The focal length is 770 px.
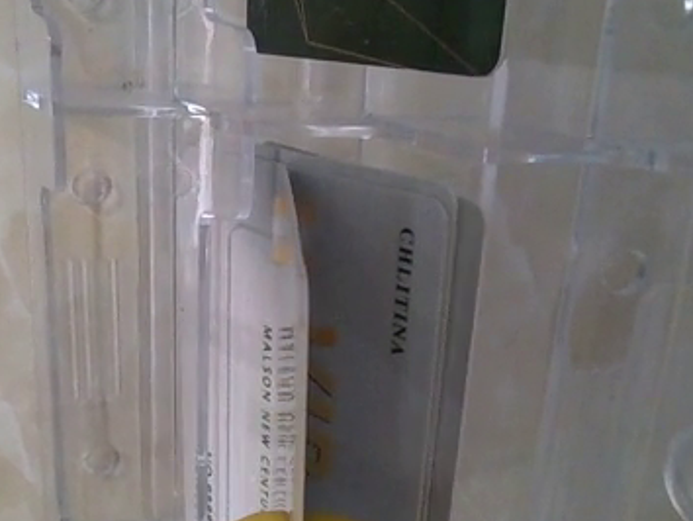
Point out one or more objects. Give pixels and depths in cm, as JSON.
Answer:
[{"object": "tray", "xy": [132, 102], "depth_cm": 14.8}, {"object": "pale grey card", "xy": [414, 355], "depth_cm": 10.2}, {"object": "white credit card", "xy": [290, 355], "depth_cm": 8.8}]

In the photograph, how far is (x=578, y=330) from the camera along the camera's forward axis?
20.7 cm

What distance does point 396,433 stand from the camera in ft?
0.343

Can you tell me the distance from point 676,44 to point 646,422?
0.343 ft

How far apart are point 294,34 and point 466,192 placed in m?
0.074

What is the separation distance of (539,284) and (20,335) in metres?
0.124

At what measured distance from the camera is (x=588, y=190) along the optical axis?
195 mm

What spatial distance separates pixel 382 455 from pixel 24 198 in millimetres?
88

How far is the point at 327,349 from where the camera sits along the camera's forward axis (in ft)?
0.332

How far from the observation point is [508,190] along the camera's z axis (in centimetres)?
18.6

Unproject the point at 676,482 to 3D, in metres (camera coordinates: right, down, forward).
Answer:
(0.099, 0.067, 0.239)

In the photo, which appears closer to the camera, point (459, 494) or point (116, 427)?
point (116, 427)

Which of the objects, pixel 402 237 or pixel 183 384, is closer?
pixel 402 237

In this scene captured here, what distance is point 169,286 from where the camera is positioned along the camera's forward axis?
16.2 centimetres

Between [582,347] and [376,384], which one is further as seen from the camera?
[582,347]

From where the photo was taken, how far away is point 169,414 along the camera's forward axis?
17.1cm

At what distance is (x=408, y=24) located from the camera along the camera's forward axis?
103 millimetres

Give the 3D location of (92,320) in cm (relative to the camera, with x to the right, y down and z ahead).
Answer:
(-5.3, 1.3, 15.8)
